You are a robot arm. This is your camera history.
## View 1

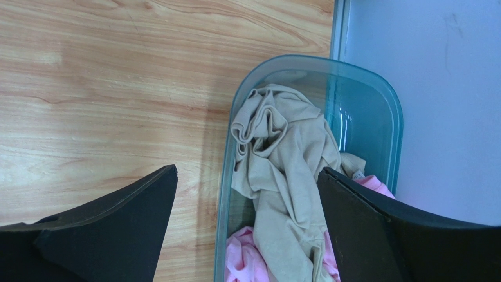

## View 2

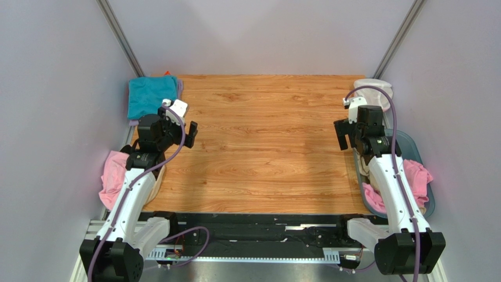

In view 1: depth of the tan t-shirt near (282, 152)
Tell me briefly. The tan t-shirt near (282, 152) sits 30.6 cm from the camera.
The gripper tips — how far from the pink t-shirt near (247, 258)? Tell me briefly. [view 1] The gap between the jaw tips and the pink t-shirt near (247, 258) is about 19.3 cm.
